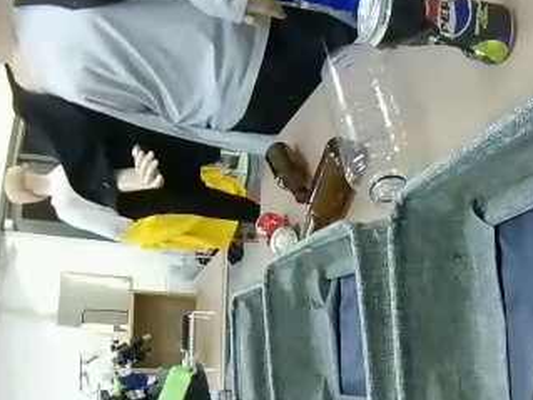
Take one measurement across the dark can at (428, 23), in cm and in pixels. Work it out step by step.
Real size ≈ 13.9 cm
Edge pixels: (358, 9), (513, 41)
Apparent size = sqrt((513 - 358)^2 + (41 - 9)^2) = 158 px
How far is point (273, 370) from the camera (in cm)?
77.7
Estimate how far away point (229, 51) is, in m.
1.219
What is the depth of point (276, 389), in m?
0.772
